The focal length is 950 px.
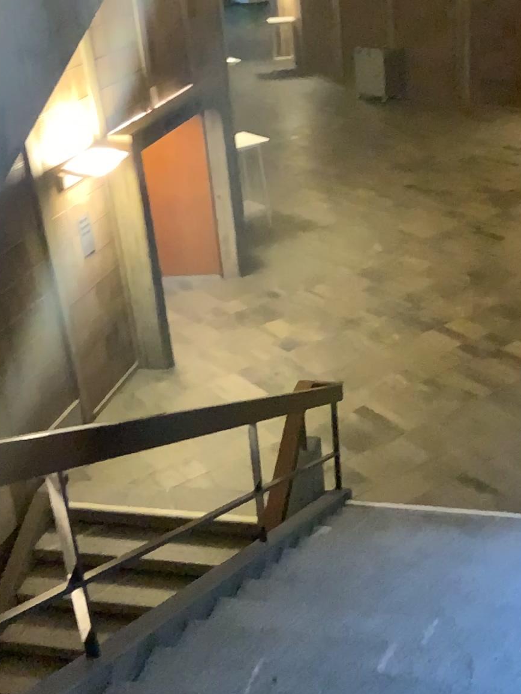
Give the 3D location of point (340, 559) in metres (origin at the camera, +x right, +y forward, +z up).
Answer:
(0.41, 4.83, -1.09)

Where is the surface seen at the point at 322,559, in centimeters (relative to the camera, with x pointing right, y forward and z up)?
(32, 482, -108)

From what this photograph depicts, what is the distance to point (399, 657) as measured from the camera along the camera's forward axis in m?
3.39

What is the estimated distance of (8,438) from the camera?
8.29 feet

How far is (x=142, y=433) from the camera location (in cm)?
313

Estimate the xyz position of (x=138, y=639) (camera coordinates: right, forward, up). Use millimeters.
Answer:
(-432, 3396, -1045)

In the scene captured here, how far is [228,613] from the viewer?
394 centimetres

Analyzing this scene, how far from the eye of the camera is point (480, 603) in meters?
4.11

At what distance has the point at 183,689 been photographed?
306cm

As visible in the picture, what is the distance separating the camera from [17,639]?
286cm

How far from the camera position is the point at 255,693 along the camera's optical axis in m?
3.03

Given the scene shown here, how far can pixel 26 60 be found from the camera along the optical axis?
9.66ft
